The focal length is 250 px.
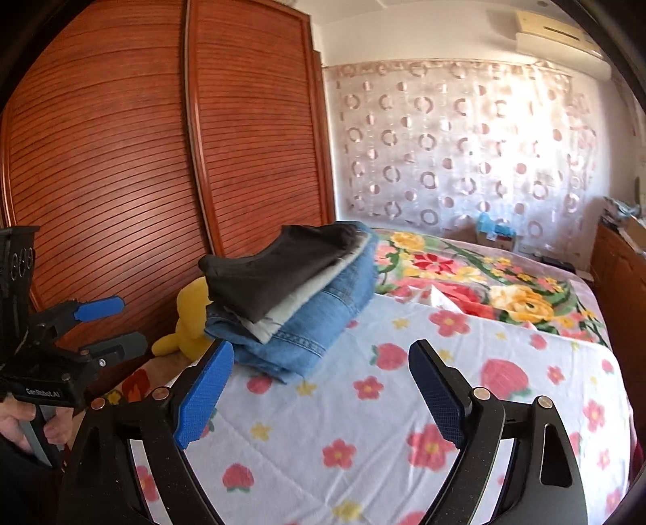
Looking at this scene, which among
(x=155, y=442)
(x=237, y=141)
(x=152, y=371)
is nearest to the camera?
(x=155, y=442)

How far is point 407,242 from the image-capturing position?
4.924ft

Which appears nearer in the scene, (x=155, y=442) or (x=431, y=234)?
(x=155, y=442)

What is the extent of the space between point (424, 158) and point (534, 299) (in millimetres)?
1428

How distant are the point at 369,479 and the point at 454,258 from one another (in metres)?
1.28

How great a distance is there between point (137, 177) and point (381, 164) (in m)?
1.93

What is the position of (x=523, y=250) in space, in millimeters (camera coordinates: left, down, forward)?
(-1541, -242, 1605)

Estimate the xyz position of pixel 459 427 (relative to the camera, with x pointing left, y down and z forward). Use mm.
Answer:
(-43, 46, 67)

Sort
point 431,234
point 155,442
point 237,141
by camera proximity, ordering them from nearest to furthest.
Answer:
point 155,442 < point 237,141 < point 431,234

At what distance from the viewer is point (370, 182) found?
221.1 centimetres

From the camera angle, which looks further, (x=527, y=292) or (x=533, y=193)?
(x=533, y=193)

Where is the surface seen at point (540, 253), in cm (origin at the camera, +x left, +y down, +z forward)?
(-166.2, -21.2, 151.1)

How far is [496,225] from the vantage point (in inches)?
66.22

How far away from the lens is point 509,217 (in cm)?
163.2

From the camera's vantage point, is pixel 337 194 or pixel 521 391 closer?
pixel 521 391

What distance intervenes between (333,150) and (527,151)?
66.12 inches

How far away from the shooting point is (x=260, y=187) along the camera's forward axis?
3.593 feet

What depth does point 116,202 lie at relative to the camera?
1.882 feet

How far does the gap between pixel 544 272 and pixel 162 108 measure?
1.85m

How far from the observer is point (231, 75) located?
77.4 cm

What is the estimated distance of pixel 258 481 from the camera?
0.801ft

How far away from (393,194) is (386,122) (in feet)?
2.09

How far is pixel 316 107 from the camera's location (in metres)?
1.25
